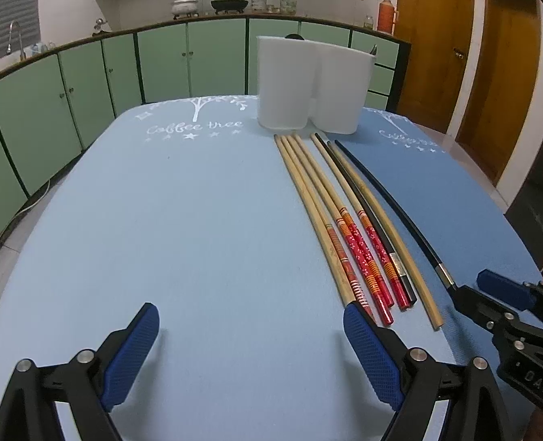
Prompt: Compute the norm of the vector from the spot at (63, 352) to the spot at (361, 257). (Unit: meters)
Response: 0.206 m.

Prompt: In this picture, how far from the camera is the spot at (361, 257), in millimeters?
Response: 162 mm.

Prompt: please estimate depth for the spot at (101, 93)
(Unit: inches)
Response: 49.5 in.

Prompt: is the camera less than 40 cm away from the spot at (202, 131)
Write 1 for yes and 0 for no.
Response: 1

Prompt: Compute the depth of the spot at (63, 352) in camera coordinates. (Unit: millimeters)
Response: 92 mm.

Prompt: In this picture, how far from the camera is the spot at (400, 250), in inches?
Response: 6.7 in.

